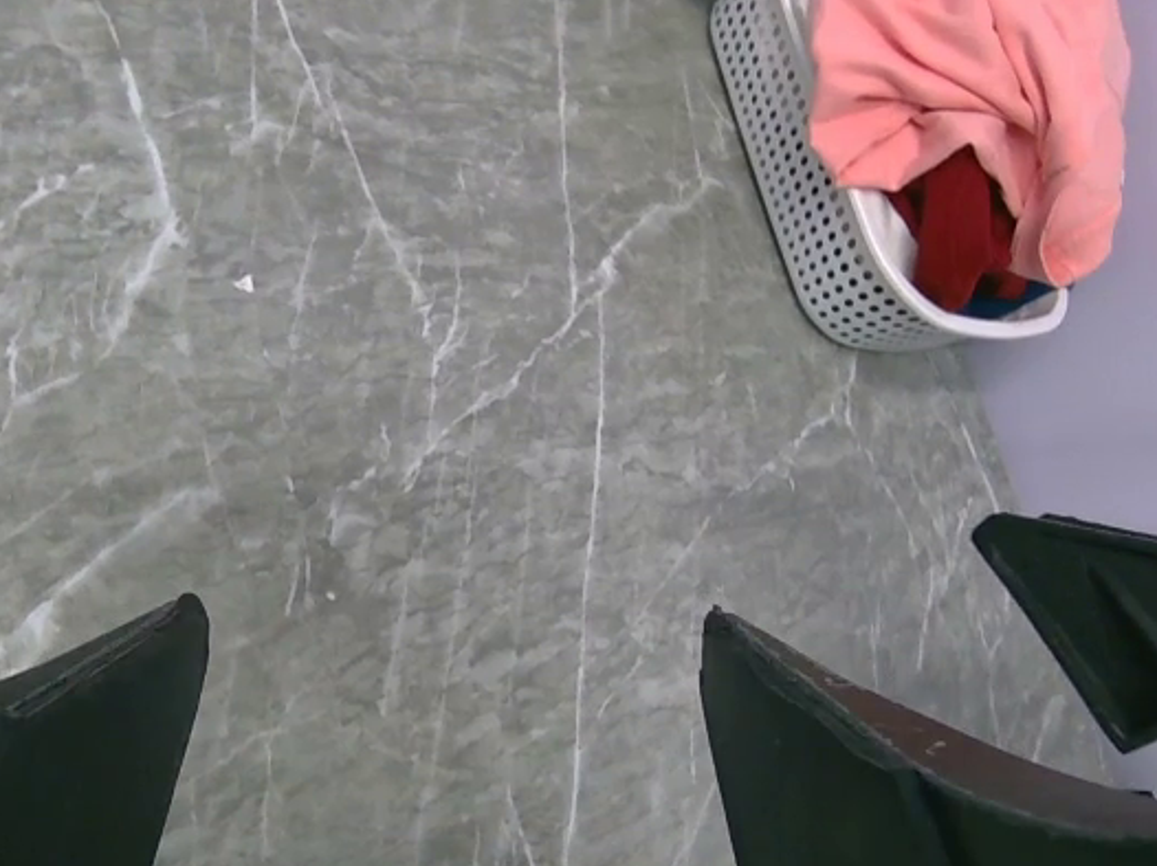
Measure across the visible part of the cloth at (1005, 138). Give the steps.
Real size: about 19.3 cm
Edges: (812, 138), (1122, 138)
Apparent size = 1122 - 812 = 310 px
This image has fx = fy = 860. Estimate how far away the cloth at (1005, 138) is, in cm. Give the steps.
Distance = focal length * real size / apparent size = 860 * 19.3 / 310 = 53.5 cm
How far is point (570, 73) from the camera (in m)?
0.575
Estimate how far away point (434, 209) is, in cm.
48.9
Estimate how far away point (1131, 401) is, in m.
0.642
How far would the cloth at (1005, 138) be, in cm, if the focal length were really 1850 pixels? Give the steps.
Distance = focal length * real size / apparent size = 1850 * 19.3 / 310 = 115.2 cm
